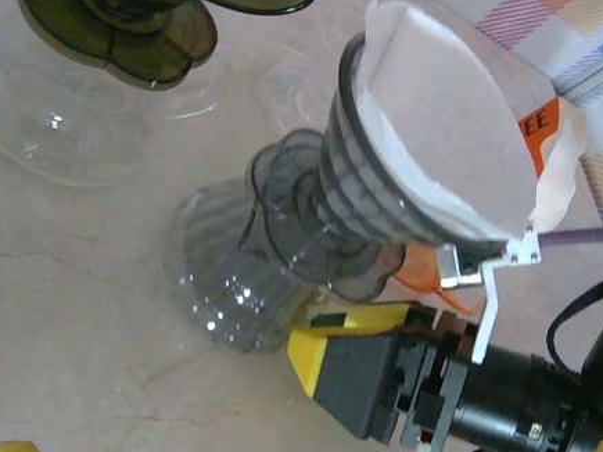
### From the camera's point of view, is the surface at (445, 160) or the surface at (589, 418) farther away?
surface at (589, 418)

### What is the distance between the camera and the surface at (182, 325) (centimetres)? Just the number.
31

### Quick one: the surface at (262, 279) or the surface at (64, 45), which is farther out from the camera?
surface at (262, 279)

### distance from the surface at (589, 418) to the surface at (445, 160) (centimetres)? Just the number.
14

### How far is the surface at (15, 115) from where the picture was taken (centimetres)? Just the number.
31

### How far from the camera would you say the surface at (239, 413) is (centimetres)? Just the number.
31

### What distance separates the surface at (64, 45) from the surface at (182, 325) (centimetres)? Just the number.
16

